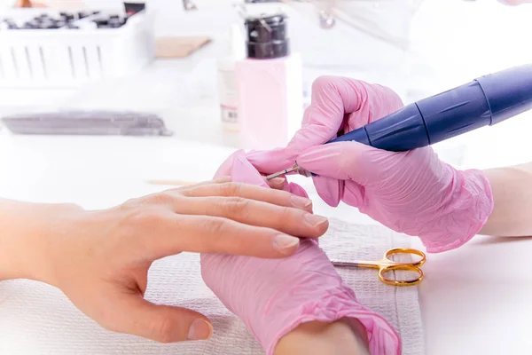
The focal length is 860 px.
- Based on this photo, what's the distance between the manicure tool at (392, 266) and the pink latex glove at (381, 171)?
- ~8.8 cm
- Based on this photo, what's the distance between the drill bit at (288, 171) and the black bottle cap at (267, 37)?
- ~28.7 cm
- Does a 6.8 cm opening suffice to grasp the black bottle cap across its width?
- yes
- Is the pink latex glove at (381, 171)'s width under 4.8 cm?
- no
